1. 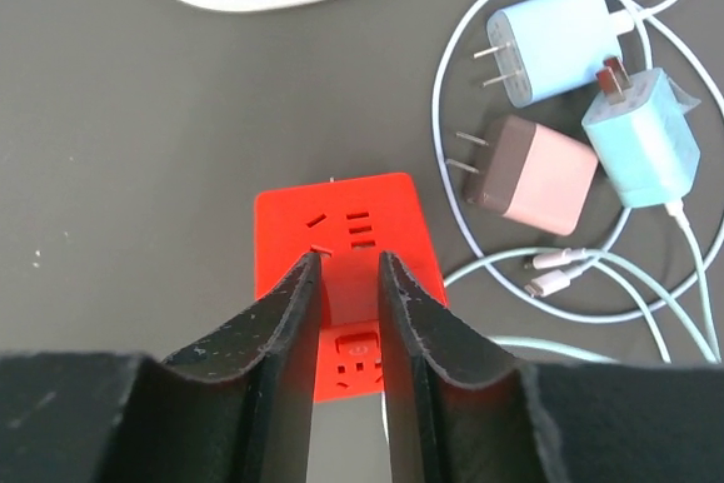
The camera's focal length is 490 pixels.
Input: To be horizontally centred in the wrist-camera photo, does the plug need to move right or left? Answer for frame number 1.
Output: left
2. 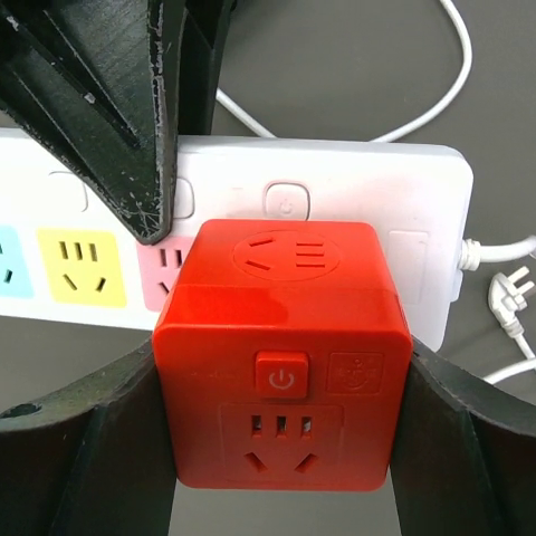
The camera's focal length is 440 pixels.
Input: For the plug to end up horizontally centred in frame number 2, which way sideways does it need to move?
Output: left
